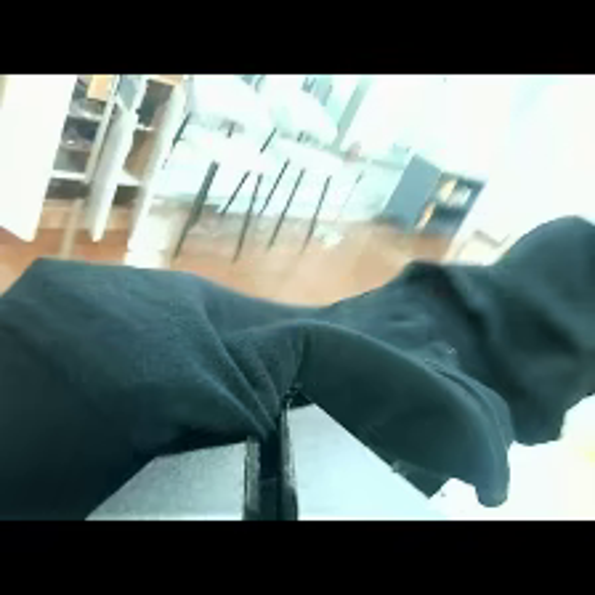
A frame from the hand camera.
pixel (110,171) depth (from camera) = 2.62 m
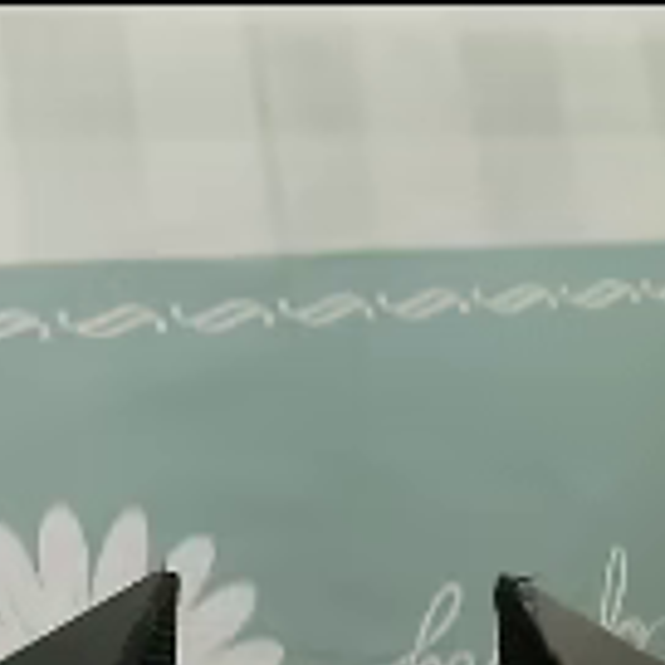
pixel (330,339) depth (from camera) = 0.38 m
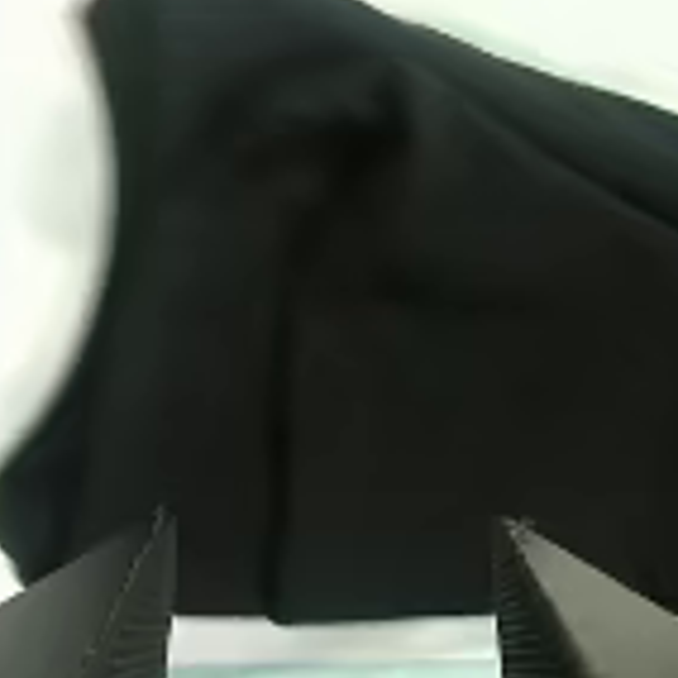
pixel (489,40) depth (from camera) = 0.37 m
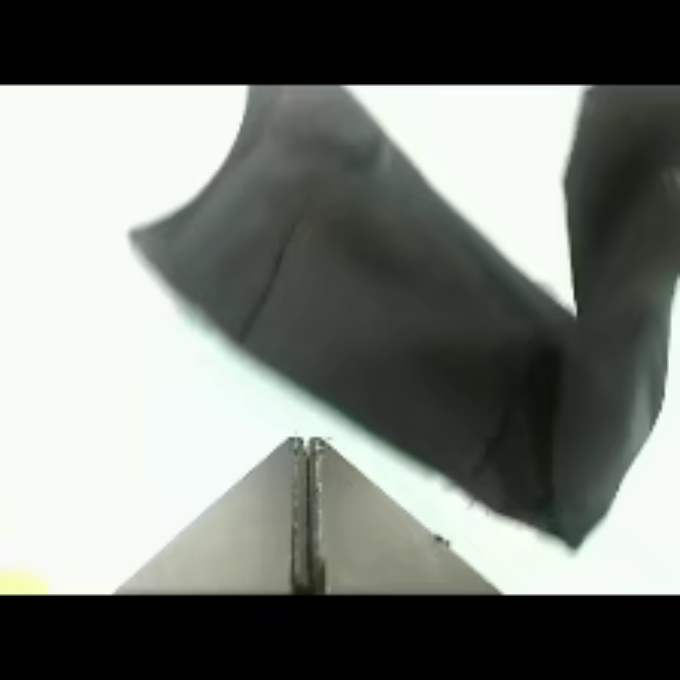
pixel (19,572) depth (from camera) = 0.34 m
